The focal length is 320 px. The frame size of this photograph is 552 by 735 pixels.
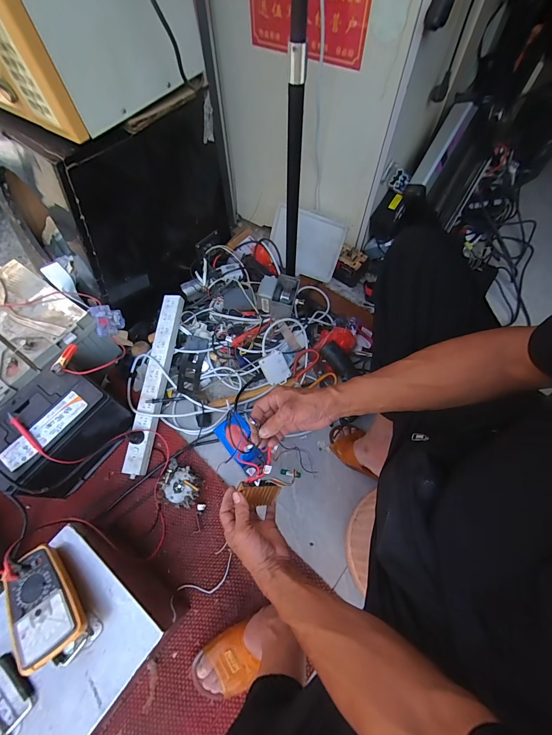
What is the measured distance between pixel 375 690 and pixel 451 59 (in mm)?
1099

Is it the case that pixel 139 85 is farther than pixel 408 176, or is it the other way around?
pixel 408 176

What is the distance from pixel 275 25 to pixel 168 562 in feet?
4.15

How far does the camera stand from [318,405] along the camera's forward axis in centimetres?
49.7

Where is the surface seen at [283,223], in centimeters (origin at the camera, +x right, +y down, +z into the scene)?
(2.2, -42.8, 94.2)

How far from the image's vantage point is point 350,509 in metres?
0.76

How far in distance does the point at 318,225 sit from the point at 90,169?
2.506ft

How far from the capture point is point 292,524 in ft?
2.43

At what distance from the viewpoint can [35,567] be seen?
53.3cm

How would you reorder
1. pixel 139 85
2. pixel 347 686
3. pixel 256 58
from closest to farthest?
pixel 347 686 < pixel 139 85 < pixel 256 58

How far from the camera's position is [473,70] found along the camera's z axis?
1081 mm

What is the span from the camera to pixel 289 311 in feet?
2.76

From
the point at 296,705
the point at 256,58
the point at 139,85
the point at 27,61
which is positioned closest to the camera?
the point at 296,705

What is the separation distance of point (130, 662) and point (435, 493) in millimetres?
550

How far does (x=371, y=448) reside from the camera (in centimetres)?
66.2

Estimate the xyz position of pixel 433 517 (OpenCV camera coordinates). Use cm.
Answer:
(18.2, 17.4, 36.7)

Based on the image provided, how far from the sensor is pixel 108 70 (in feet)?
2.01

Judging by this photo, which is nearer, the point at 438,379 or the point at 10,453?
the point at 438,379

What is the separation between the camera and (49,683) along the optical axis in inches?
19.59

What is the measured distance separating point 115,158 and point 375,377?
1.09m

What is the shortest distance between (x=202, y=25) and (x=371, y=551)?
114.8 centimetres

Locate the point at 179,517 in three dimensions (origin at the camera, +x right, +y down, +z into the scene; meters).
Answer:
(-0.228, 0.353, 0.748)
